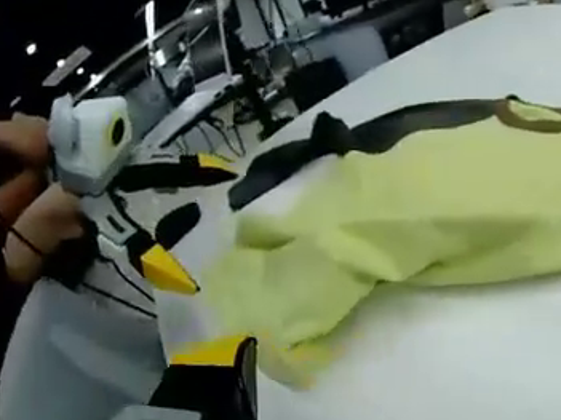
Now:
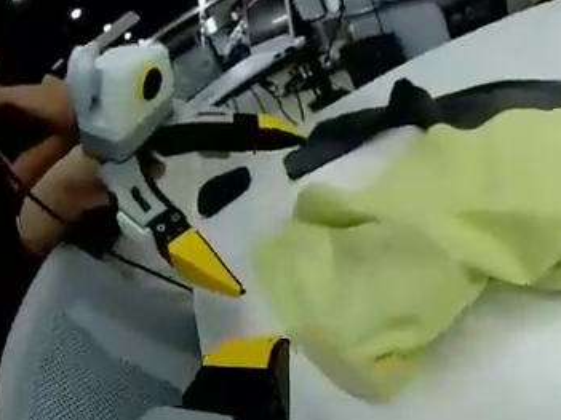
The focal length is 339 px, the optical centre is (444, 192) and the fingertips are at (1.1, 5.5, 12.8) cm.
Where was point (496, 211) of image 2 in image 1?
[397, 222]
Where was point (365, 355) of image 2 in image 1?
[286, 352]
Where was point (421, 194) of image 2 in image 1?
[335, 214]
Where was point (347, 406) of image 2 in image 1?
[278, 394]
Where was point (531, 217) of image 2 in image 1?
[427, 225]
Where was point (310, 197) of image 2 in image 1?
[248, 224]
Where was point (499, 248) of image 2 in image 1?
[400, 254]
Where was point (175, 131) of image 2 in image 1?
[135, 170]
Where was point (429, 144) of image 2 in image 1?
[345, 169]
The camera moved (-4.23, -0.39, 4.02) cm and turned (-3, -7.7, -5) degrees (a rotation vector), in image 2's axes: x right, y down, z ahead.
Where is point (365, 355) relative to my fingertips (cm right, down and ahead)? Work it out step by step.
Same point in image 1: (286, 352)
Lens distortion: too large to triangulate
Depth by eye ≈ 17.4 cm
Right of the camera ≈ -4.5 cm
Down from the camera ≈ 9.3 cm
Offset = (right, down, depth) - fingertips = (-4.5, 9.3, 17.4) - (1.1, 5.5, 12.8) = (-5.6, 3.8, 4.6) cm
Is that point where the fingertips would close? no
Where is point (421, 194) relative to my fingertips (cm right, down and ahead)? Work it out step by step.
Same point in image 1: (335, 214)
Lens distortion: too large to triangulate
Depth by eye ≈ 28.3 cm
Right of the camera = (x - centre x) · depth / focal length = (421 - 444) · 28.3 / 339 = -1.9 cm
Down from the camera = (y - centre y) · depth / focal length = (194 - 192) · 28.3 / 339 = 0.2 cm
Offset = (right, down, depth) - fingertips = (-1.9, 0.2, 28.3) - (1.1, 5.5, 12.8) = (-3.0, -5.3, 15.5) cm
Is that point where the fingertips would close? no
